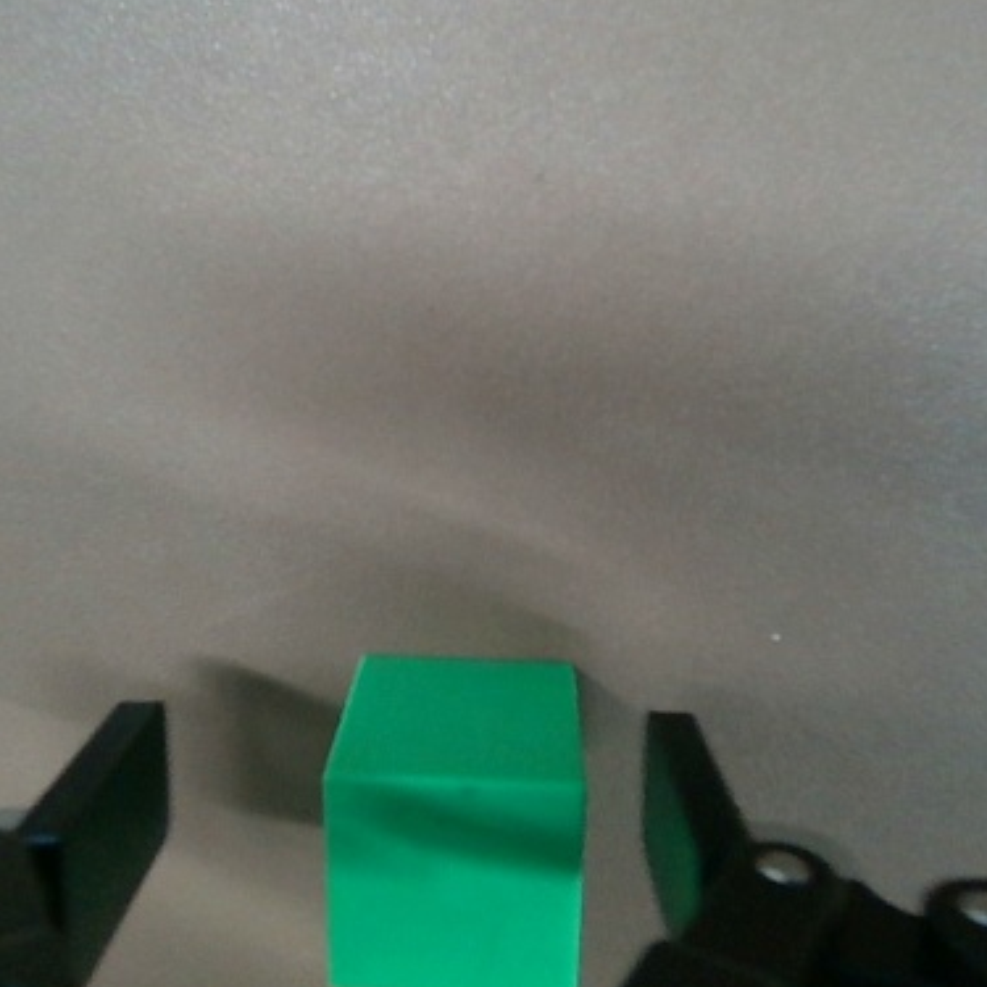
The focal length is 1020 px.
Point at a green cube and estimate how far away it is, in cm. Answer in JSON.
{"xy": [454, 872], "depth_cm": 13.0}
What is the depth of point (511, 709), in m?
0.143
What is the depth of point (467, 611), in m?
0.151
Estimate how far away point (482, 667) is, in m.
0.152
